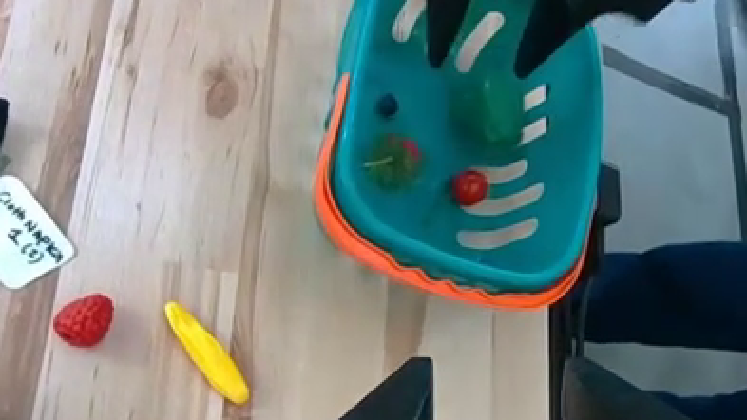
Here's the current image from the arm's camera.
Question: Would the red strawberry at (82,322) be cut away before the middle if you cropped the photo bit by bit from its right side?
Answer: No.

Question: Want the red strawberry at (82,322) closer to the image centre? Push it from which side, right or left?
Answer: Left.

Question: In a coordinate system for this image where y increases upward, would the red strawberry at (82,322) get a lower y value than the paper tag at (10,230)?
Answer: Yes.

